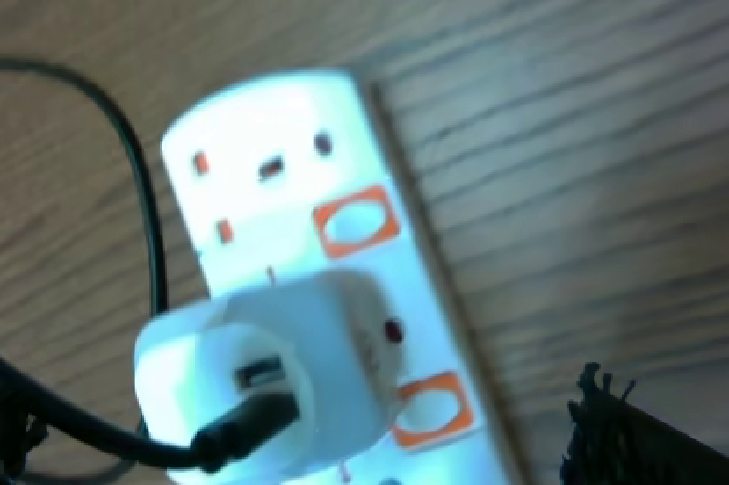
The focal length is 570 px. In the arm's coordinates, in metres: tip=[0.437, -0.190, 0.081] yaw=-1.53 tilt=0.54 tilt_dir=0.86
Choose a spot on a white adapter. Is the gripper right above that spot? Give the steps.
White adapter: pixel (290, 338)
Spot straight below the gripper: (370, 353)
Error right in the image ≈ -0.017 m
Error up in the image ≈ 0.004 m
Image right, in the arm's axes = (cos(yaw), sin(yaw)) = (cos(-1.53), sin(-1.53)) = (0.041, -0.999)
Image up, in the arm's axes = (-sin(yaw), cos(yaw)) = (0.999, 0.041)
Move = error right × image right + error up × image up = -0.017 × (0.041, -0.999) + 0.004 × (0.999, 0.041) = (0.003, 0.017) m
Target = tip + move = (0.437, -0.190) + (0.003, 0.017) = (0.440, -0.173) m
Length of the move = √(0.003² + 0.017²) = 0.017 m
Lined up (within 0.02 m)? 0.017 < 0.02, so yes
